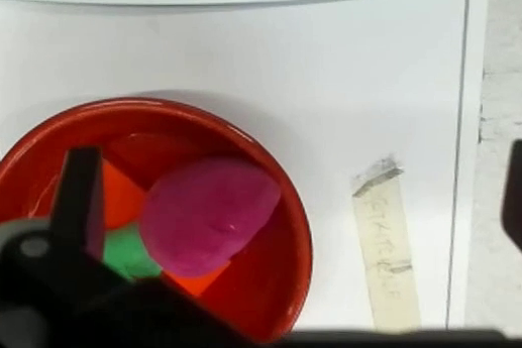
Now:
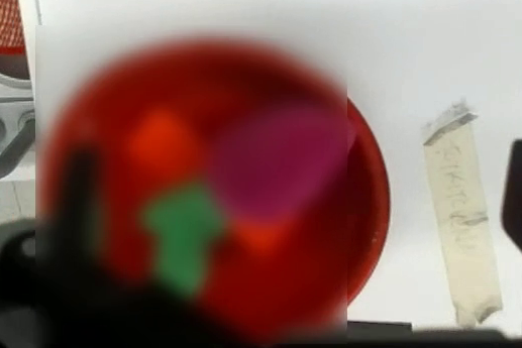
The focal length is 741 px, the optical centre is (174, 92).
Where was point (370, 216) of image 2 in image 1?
[293, 268]
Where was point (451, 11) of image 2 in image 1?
[382, 71]
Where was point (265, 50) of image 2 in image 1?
[196, 110]
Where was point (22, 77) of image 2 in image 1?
out of view
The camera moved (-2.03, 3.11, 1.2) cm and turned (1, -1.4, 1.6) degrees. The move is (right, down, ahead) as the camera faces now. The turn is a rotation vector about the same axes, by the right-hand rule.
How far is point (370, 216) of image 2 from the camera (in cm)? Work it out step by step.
Same point in image 1: (293, 268)
Lens distortion: small
Without the rotation = (293, 268) rotated by (-1, 1.4, -1.6) degrees = (317, 279)
Disparity in y = 279 - 216 = 63 px
Pixels from centre = 279 - 92 = 187 px
Depth = (focal length · move down - pixels from centre · move ahead) / disparity = (741 · 3.11 - 187 · 1.2) / 63 = (2304.51 - 224.4) / 63 = 2080.11 / 63 = 33.0 cm
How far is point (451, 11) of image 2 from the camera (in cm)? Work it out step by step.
Same point in image 1: (382, 71)
Lens distortion: small
Without the rotation = (382, 71) rotated by (-1, 1.4, -1.6) degrees = (401, 78)
Disparity in y = 78 - 11 = 67 px
Pixels from centre = 78 - 92 = -14 px
Depth = (focal length · move down - pixels from centre · move ahead) / disparity = (741 · 3.11 - (-14) · 1.2) / 67 = (2304.51 - (-16.8)) / 67 = 2321.31 / 67 = 34.6 cm
